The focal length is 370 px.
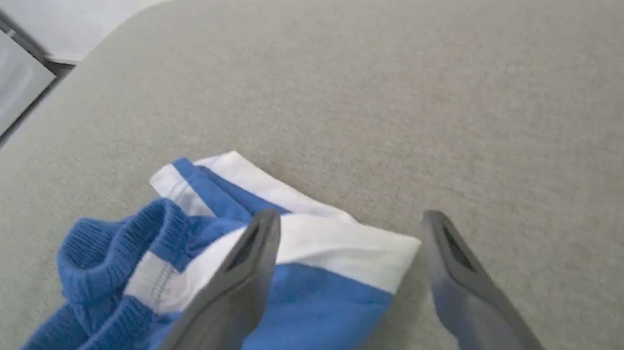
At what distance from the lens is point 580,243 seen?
0.154m

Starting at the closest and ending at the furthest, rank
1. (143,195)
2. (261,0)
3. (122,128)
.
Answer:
(143,195) < (122,128) < (261,0)

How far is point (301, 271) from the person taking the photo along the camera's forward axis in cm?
15.1

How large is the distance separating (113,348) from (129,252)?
4.5 centimetres

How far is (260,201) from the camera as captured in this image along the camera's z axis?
0.215m

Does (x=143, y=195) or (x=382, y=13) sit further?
(x=382, y=13)

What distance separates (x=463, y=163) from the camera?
0.198 meters

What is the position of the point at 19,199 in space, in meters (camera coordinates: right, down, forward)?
(-0.275, 0.023, 0.374)

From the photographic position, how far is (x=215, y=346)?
0.228 feet

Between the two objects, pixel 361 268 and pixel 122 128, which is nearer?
pixel 361 268

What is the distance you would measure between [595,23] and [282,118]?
226 mm

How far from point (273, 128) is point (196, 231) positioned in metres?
0.097

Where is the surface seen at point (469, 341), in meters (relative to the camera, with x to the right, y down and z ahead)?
(0.031, 0.033, 0.070)

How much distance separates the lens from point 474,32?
0.262 m

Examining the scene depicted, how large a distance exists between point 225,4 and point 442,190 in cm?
37.9

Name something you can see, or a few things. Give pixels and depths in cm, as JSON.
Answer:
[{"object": "garment", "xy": [317, 310], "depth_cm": 14.8}]

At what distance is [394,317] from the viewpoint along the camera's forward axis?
0.553 ft

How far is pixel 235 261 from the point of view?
89mm
